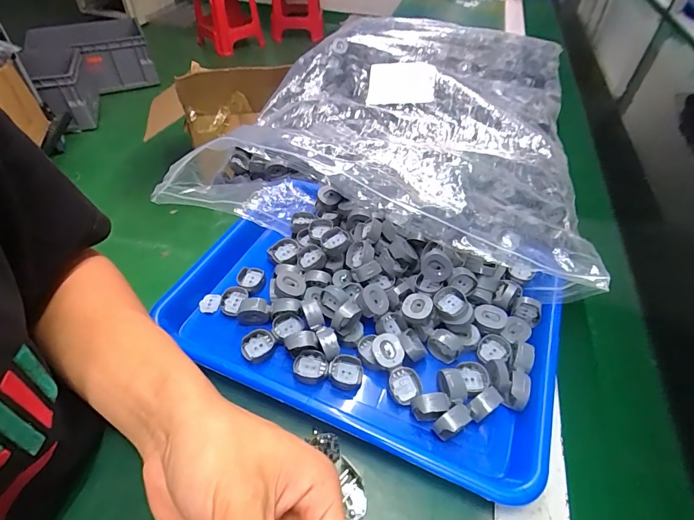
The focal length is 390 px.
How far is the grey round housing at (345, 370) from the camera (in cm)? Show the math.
Edges: (345, 354), (345, 390)
Actual size ~ 3.0 cm
Size in pixels = 390 - 354 = 36 px
Depth = focal length * actual size / size in pixels = 390 * 3.0 / 36 = 32.5 cm
